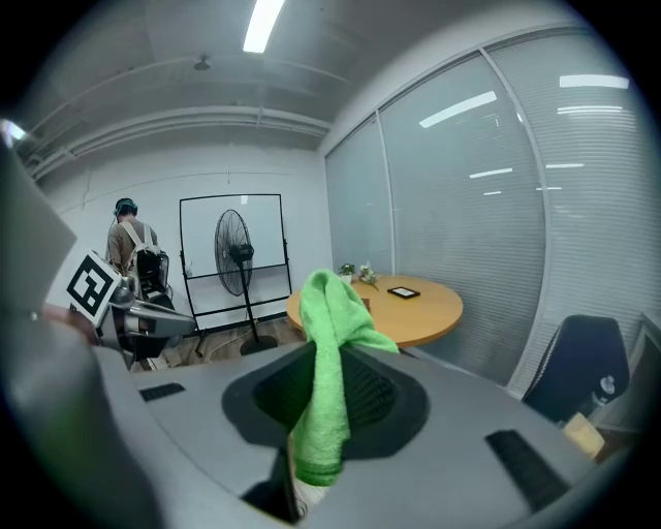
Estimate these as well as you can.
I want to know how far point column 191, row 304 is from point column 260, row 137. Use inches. 98.5 in
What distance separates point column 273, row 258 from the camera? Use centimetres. 184.7 cm
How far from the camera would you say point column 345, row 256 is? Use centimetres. 201.4 cm
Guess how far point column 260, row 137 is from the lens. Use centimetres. 186.3 cm
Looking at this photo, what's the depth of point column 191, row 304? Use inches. 55.7 in
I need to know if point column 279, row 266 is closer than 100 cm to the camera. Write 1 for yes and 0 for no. 0
